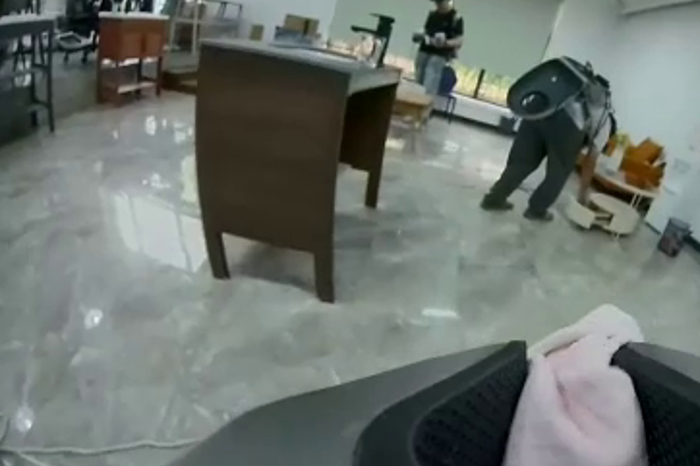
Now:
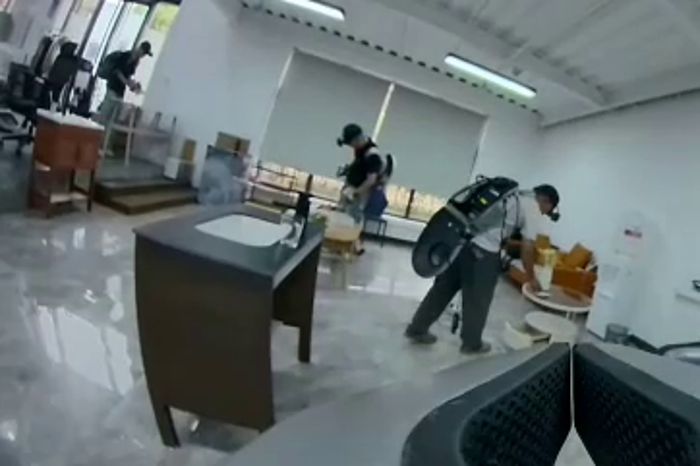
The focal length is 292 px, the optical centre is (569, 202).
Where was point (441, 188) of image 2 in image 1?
[512, 69]
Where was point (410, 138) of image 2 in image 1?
[483, 15]
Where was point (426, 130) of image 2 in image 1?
[499, 9]
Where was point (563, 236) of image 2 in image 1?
[634, 129]
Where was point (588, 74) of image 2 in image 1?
out of view
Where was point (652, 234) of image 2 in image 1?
out of view
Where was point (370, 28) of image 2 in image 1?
out of view
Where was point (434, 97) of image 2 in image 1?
out of view
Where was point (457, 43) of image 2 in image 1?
out of view
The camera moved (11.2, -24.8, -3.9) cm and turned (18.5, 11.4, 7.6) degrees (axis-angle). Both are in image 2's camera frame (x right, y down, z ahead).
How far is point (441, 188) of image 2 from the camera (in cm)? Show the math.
In image 1: (512, 69)
Lens distortion: too large to triangulate
Depth by eye ≈ 508.0 cm
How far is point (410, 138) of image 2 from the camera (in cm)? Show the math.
In image 1: (483, 15)
Lens distortion: too large to triangulate
Depth by eye ≈ 470.3 cm
